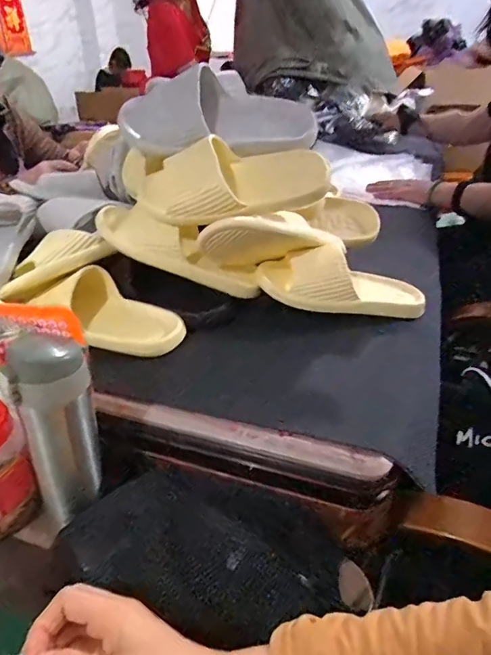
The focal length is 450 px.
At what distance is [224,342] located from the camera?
62.7 cm

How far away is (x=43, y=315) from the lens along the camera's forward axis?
1.401ft

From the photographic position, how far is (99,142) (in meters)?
0.966

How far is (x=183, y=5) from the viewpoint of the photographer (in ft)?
4.864

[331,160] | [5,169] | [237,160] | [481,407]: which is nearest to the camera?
[237,160]

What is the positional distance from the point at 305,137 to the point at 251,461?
1.422 ft

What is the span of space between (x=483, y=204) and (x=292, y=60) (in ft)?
3.208

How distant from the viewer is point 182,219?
579mm

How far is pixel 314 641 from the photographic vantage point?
1.046ft

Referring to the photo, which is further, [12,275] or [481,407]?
[481,407]

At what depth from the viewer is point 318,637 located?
0.322m

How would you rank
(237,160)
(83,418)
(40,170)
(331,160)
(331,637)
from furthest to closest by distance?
(331,160), (40,170), (237,160), (83,418), (331,637)

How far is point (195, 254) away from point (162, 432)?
0.779ft

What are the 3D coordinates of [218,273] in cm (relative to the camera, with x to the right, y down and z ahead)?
(-3.7, -7.3, 61.5)

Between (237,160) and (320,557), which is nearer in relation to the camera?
(320,557)

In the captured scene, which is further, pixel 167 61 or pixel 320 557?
pixel 167 61

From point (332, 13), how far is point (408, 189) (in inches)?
32.15

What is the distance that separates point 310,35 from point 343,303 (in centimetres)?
135.5

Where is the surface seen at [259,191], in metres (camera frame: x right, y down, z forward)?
(0.019, -0.183, 0.612)

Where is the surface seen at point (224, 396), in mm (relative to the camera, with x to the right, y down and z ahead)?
(-30, 99, 652)

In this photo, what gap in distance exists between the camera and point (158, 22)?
1.524 metres

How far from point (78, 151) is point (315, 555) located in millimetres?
1042

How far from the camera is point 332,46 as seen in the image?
5.130 feet
